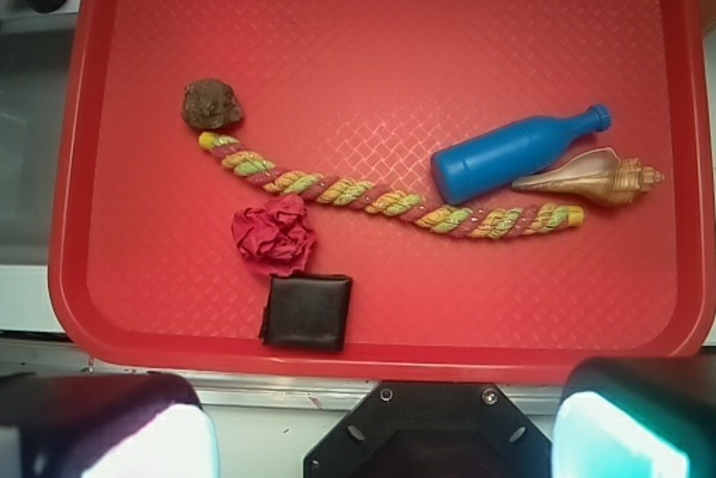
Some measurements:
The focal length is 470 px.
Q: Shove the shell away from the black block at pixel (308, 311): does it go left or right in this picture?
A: Right.
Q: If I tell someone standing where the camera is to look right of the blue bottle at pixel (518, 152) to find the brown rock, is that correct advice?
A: No.
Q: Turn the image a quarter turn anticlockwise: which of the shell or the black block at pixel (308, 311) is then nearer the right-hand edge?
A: The black block.
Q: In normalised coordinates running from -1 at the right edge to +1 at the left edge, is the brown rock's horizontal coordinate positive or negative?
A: Positive.
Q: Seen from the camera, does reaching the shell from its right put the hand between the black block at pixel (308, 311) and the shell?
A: No.
